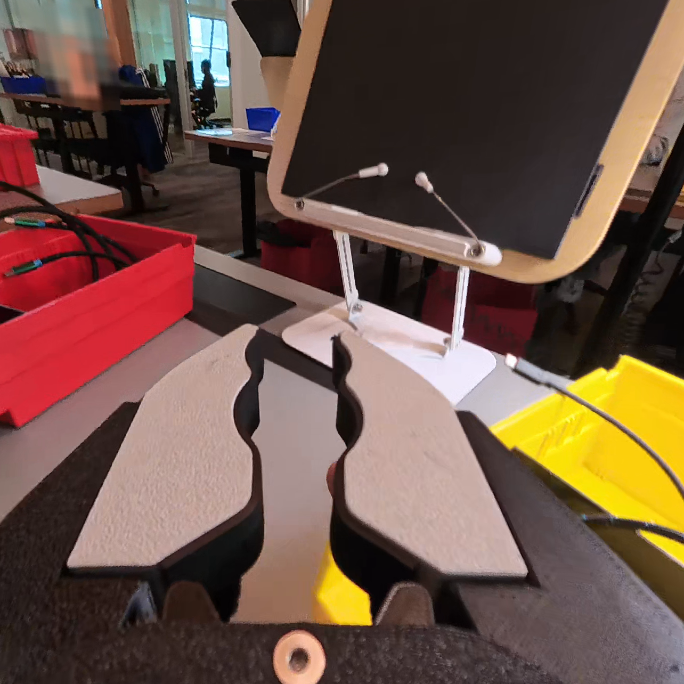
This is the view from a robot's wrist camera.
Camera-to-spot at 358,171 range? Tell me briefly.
I'd estimate 433 millimeters.
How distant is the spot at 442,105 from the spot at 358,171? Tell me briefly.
90 millimeters or so.
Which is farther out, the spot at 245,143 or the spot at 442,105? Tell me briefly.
Probably the spot at 245,143.
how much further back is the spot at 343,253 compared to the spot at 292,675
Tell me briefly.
The spot at 343,253 sits 462 millimeters further back.
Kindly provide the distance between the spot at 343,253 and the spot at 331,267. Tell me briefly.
roughly 1882 millimeters
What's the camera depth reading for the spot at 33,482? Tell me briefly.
About 313 millimeters.
